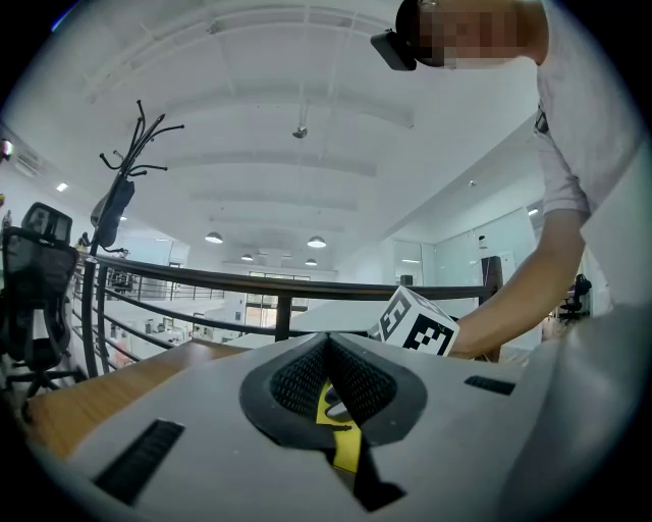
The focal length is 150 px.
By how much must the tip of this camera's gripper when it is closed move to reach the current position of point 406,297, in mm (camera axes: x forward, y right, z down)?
(56, 85, -12)

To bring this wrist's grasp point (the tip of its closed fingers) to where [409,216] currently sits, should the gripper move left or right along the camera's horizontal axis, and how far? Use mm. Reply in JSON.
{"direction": "right", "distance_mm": 1621}

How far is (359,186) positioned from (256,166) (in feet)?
9.376

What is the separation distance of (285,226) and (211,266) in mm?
3677

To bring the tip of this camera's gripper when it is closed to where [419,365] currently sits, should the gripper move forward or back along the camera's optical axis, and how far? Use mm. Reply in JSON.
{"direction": "back", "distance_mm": 50}

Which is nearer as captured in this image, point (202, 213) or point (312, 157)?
point (312, 157)

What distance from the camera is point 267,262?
686.2 centimetres

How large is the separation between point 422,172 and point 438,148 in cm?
51.5

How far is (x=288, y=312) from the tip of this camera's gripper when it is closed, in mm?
643

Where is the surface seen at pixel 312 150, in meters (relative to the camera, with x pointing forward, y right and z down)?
(3.095, -0.344, -2.582)

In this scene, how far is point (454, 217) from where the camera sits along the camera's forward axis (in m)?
3.534

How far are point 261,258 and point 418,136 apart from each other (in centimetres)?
698.8

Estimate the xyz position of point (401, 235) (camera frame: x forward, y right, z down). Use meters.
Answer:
(4.241, 2.197, -0.798)

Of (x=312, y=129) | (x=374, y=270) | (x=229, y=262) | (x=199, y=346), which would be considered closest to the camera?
(x=199, y=346)

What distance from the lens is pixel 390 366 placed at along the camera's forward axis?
0.063 m

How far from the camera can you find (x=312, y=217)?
17.796 ft

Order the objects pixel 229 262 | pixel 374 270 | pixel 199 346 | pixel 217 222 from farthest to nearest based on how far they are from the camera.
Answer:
1. pixel 229 262
2. pixel 217 222
3. pixel 374 270
4. pixel 199 346

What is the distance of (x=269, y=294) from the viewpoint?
25.38 inches

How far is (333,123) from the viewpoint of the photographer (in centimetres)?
240.3

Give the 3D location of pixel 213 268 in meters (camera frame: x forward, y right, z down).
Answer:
(5.717, -4.857, 0.281)

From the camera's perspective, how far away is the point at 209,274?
0.595m

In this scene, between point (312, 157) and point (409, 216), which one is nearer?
point (409, 216)

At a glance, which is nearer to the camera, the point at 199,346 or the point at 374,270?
the point at 199,346

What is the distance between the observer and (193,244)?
491.2cm

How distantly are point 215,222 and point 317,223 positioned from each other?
407.3 centimetres

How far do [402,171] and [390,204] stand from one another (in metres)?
0.791

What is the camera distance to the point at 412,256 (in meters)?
4.404
